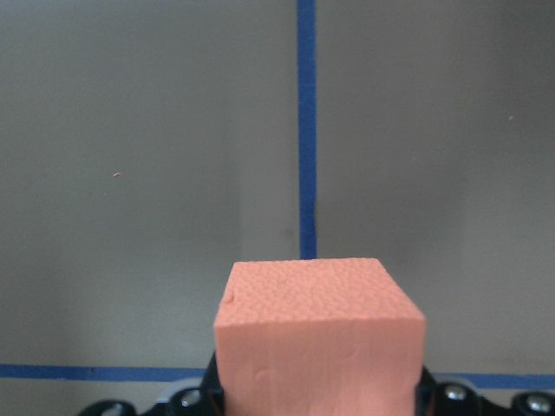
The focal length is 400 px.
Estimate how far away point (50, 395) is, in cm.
26.5
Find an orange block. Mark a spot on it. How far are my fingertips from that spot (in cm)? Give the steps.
Where the fingertips would meet: pixel (309, 355), depth ≈ 16.0 cm
Orange block: pixel (321, 337), depth ≈ 10.7 cm
Forward = object depth - fingertip depth = 10.7 - 16.0 = -5.3 cm
Right of the fingertips ≈ -0.1 cm
Down from the fingertips ≈ -2.5 cm
Total distance = √(forward² + right² + down²) = √((-5.3)² + (-0.1)² + (-2.5)²) = 5.9 cm
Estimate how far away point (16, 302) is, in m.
0.254
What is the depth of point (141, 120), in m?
0.230
